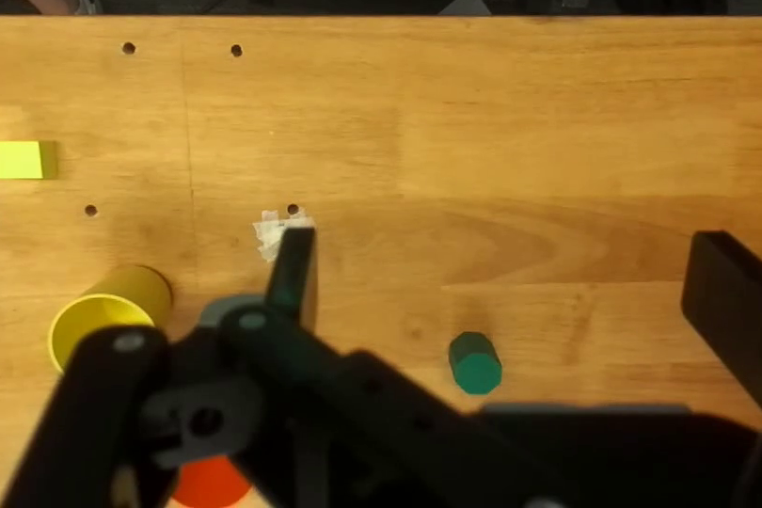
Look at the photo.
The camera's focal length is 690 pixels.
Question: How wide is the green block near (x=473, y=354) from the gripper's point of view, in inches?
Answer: 1.5in

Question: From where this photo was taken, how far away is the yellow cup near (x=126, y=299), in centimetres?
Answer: 49.6cm

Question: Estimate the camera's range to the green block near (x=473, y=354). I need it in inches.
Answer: 21.8in

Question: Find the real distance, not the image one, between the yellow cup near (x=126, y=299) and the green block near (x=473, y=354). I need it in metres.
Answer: 0.270m

